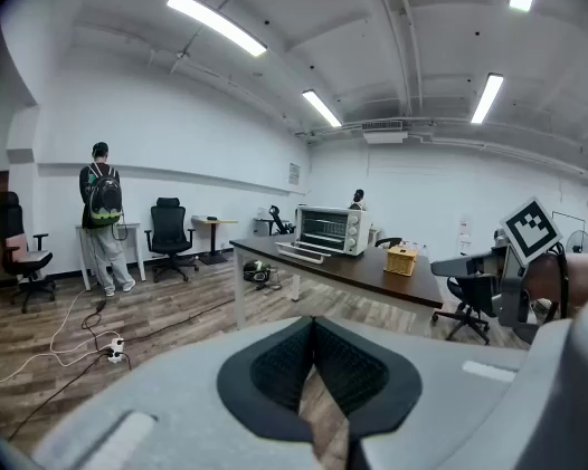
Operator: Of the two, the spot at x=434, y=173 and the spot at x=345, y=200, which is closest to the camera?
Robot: The spot at x=434, y=173
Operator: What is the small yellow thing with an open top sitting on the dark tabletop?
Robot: A small basket
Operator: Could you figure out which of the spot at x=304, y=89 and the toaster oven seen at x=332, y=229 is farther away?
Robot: The spot at x=304, y=89
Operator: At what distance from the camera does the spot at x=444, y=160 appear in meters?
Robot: 2.82 m
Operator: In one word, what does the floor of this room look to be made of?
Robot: Wood
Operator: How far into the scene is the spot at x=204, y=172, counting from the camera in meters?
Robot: 2.63 m
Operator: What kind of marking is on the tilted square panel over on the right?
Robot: It has a blocky black-and-white pattern, like a fiducial marker.
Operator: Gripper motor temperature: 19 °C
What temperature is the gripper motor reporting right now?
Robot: The gripper motor is reporting 19 °C.
